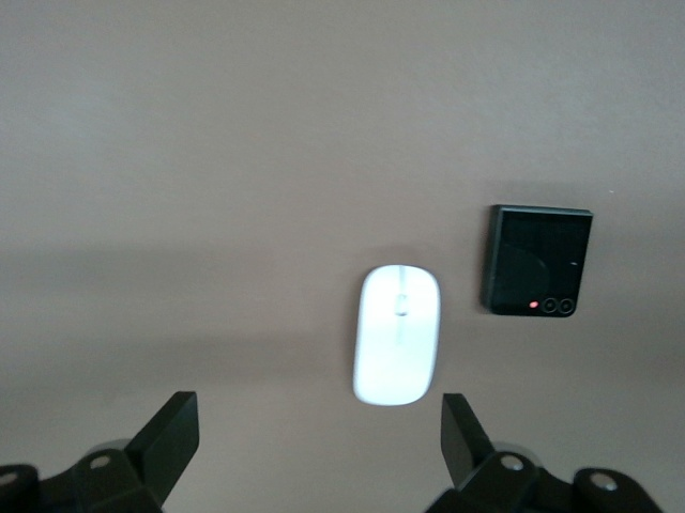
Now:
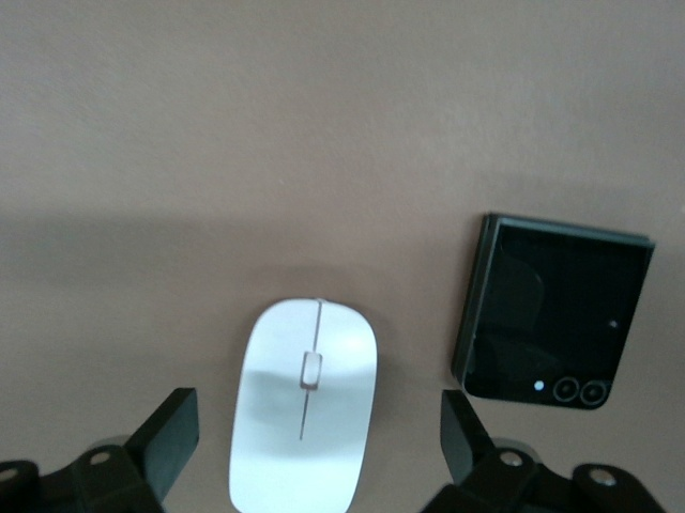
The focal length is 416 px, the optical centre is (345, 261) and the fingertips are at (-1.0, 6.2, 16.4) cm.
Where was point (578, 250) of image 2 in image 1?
[549, 222]
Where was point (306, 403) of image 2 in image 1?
[400, 324]
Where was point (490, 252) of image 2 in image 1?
[498, 228]
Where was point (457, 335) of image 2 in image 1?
[481, 279]
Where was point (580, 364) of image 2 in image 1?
[557, 289]
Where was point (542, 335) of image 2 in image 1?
[532, 273]
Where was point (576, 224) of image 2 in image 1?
[547, 207]
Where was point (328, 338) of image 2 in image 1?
[408, 286]
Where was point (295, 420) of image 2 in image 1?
[394, 335]
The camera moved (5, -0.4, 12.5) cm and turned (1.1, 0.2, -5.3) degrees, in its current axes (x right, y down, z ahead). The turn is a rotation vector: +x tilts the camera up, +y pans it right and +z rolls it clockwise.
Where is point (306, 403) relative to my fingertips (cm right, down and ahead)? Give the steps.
In image 1: (400, 324)
Lens distortion: small
With the camera's turn undone = (400, 324) rotated by (-1.1, -0.2, 5.3) degrees = (392, 337)
Disparity in x = 392 − 306 = 86 px
Pixels from centre = 392 − 345 = 47 px
Depth = (focal length × move right − pixels from centre × move ahead) / disparity = (416 × 5 − 47 × 12.5) / 86 = (2080 − 587.5) / 86 = 1492.5 / 86 = 17.4 cm
Right of the camera = (x − centre x) × depth / focal length = (306 − 345) × 17.4 / 416 = -1.6 cm
Down from the camera = (y − centre y) × depth / focal length = (403 − 261) × 17.4 / 416 = 5.9 cm
From the fingertips = (right, down, depth) − fingertips = (-1.6, 5.9, 17.4) − (-1.0, 6.2, 16.4) = (-0.6, -0.3, 1.0) cm
Between the fingers? maybe
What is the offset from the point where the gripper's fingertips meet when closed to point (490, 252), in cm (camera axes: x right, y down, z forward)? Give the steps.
In image 1: (498, 228)
Lens distortion: small
With the camera's turn undone = (498, 228) rotated by (-1.1, -0.2, 5.3) degrees = (498, 250)
Disparity in x = 498 − 490 = 8 px, too small to triangulate
Depth ≈ 17.2 cm
Right of the camera = (x − centre x) × depth / focal length = (490 − 345) × 17.2 / 416 = 6.0 cm
Down from the camera = (y − centre y) × depth / focal length = (252 − 261) × 17.2 / 416 = -0.4 cm
From the fingertips = (right, down, depth) − fingertips = (6.0, -0.4, 17.2) − (-1.0, 6.2, 16.4) = (7.0, -6.6, 0.8) cm
Between the fingers? no
